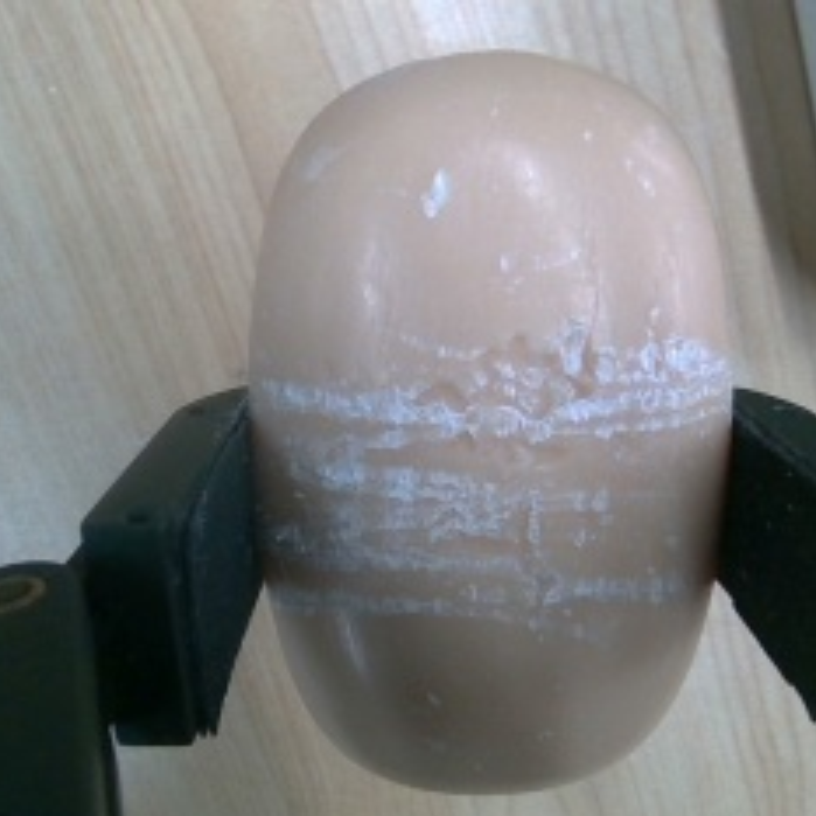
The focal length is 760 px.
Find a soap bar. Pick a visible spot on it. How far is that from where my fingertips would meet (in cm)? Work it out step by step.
Where the fingertips would meet: at (503, 464), depth ≈ 11.2 cm
Soap bar: at (488, 341), depth ≈ 7.2 cm
Ahead = object depth - fingertip depth = 7.2 - 11.2 = -4.0 cm
Right of the fingertips ≈ -0.5 cm
Down from the fingertips ≈ -1.4 cm
Straight-line distance = √(ahead² + right² + down²) = √((-4.0)² + (-0.5)² + (-1.4)²) = 4.3 cm
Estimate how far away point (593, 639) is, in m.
0.08
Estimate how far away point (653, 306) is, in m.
0.07
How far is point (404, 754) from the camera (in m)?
0.08
